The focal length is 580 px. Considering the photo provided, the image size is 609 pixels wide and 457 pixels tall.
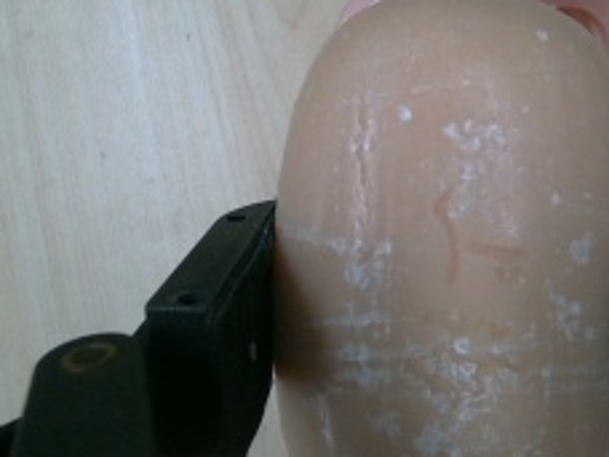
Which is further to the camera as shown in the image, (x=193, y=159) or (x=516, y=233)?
(x=193, y=159)

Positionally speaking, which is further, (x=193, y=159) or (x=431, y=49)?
(x=193, y=159)

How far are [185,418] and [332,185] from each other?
0.108 feet

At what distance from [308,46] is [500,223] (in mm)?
125

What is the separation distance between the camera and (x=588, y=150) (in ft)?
0.23

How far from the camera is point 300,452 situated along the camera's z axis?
0.278 feet

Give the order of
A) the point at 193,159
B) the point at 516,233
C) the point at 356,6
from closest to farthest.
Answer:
the point at 516,233 < the point at 356,6 < the point at 193,159

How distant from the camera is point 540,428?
70 millimetres

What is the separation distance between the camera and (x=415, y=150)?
0.07 metres

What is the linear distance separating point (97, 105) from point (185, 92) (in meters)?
0.03

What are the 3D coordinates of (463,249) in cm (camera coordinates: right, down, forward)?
(2.0, 0.3, 7.0)

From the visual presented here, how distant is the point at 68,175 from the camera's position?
0.636ft

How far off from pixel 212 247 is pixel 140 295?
0.386 feet

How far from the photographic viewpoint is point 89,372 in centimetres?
6.8

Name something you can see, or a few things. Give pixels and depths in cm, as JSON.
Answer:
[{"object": "oval tan soap bar", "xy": [458, 239], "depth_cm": 7.0}]

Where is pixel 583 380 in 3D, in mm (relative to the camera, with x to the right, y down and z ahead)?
(36, 20, 72)

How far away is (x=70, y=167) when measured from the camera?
0.635 feet

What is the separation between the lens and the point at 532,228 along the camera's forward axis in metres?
0.07
